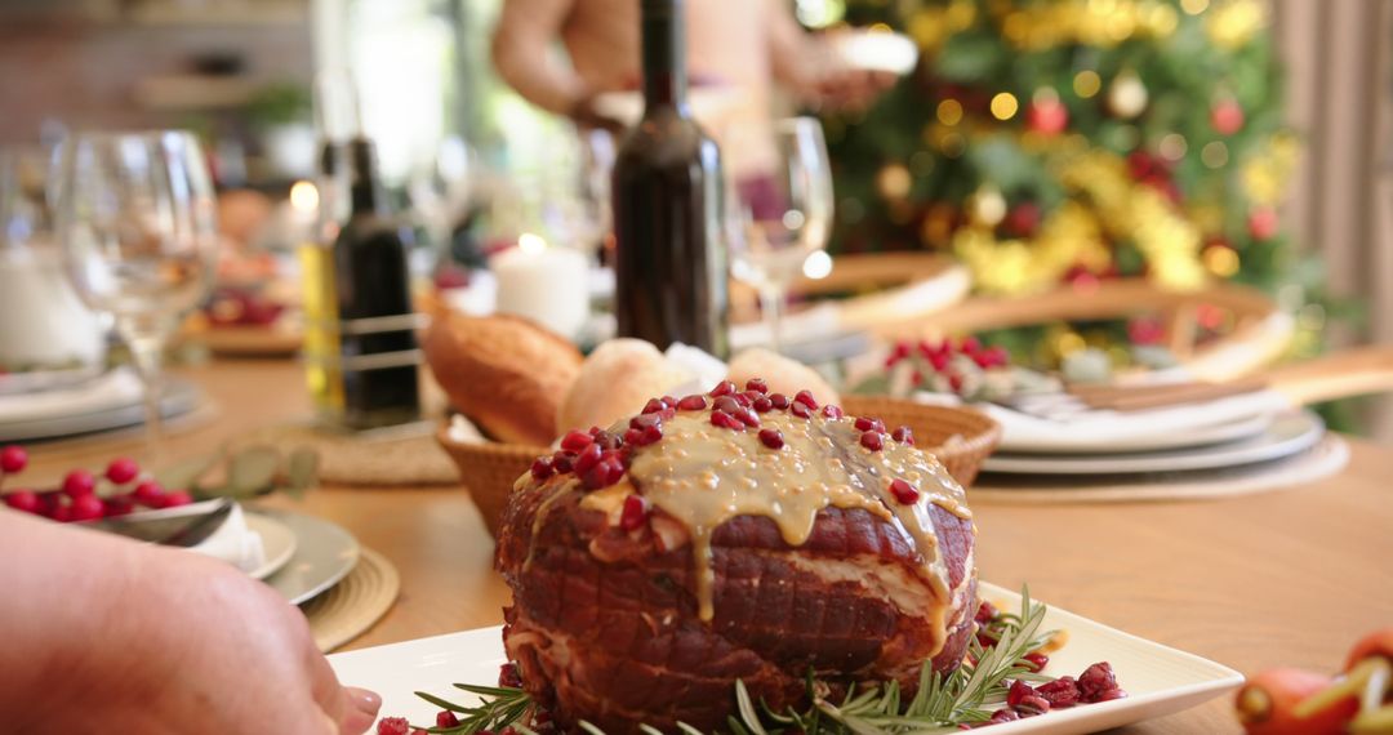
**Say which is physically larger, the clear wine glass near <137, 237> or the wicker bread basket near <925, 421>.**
wicker bread basket

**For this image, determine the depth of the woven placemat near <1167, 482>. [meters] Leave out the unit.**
1.26

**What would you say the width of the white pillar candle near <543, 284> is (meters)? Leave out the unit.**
0.08

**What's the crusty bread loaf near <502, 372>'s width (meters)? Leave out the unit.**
0.07

